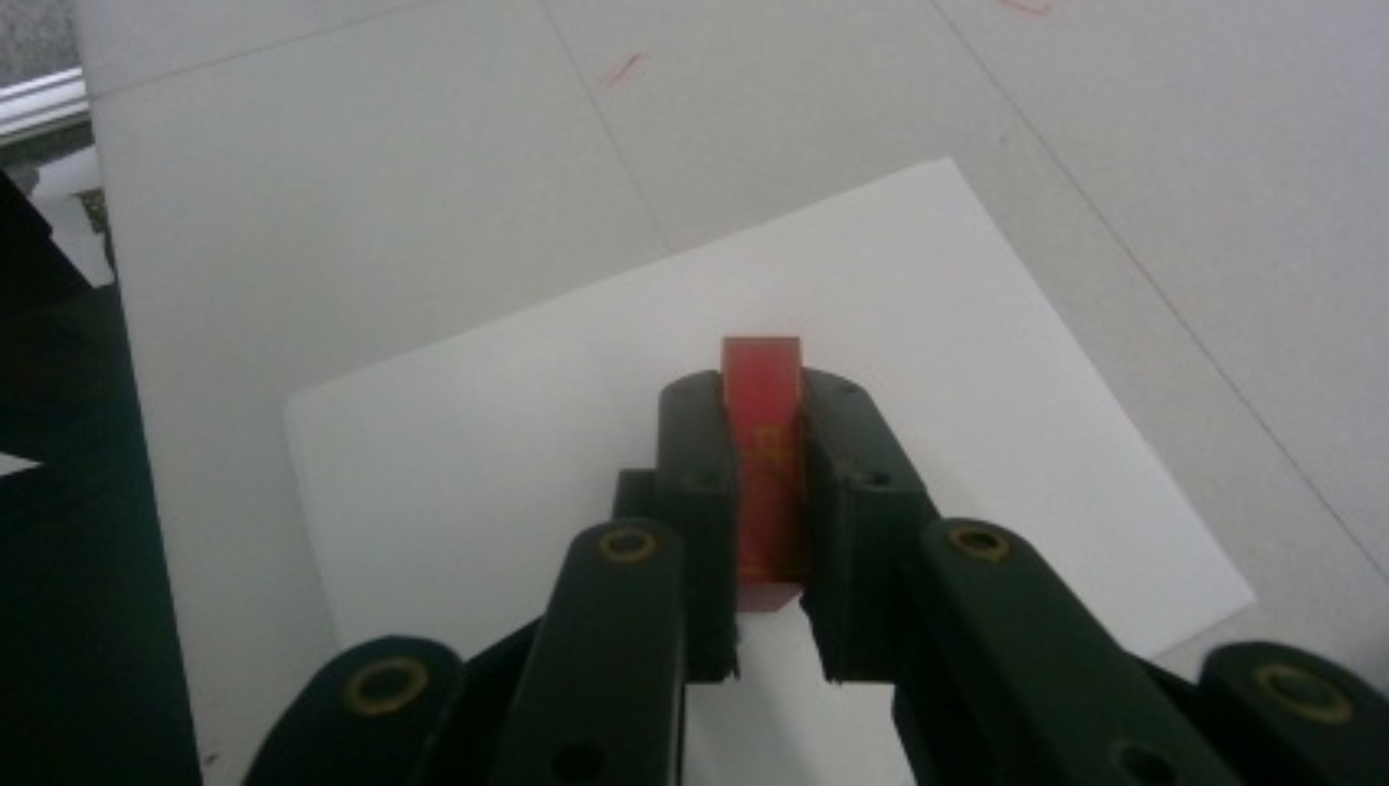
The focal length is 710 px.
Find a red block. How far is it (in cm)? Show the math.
Location: (758, 361)
Edges: (760, 337), (771, 609)
Size in pixels = sqrt((771 - 760)^2 + (609 - 337)^2) = 272 px
Physical size ≈ 3.9 cm
Distance from the camera = focal length * physical size / size in pixels = 710 * 3.9 / 272 = 10.2 cm
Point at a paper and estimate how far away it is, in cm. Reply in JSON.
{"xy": [466, 447], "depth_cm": 13.3}
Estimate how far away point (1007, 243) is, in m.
0.153
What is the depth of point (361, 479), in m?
0.131
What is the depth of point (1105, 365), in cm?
14.3
